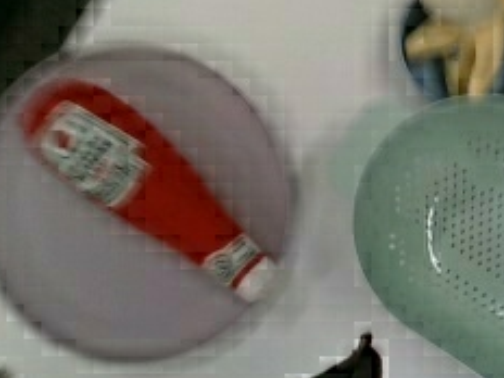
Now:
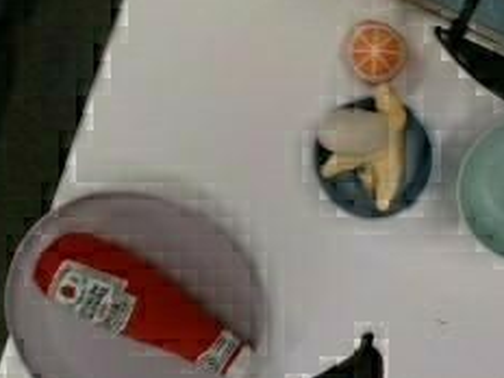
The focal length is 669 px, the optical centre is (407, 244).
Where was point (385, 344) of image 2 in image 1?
out of view
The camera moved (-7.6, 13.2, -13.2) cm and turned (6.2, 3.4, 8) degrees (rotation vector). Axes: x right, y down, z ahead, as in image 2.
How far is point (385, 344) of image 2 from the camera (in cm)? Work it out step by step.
In image 1: out of view, so can't triangulate
Depth by eye ≈ 58.8 cm
